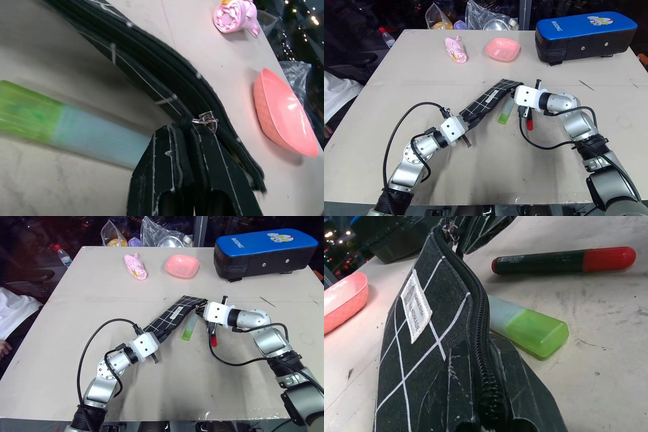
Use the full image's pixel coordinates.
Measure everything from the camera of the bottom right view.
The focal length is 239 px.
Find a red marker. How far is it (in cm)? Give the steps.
Location: (564, 261)
Endpoints: (492, 267), (635, 257)
Apparent span = √((635 - 492)² + (267 - 257)²) = 143 px
Physical span ≈ 12.1 cm
Distance from the camera = focal length × physical span / apparent span = 239 × 12.1 / 143 = 20.2 cm
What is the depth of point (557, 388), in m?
0.124
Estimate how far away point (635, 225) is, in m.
0.197
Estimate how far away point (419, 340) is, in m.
0.146
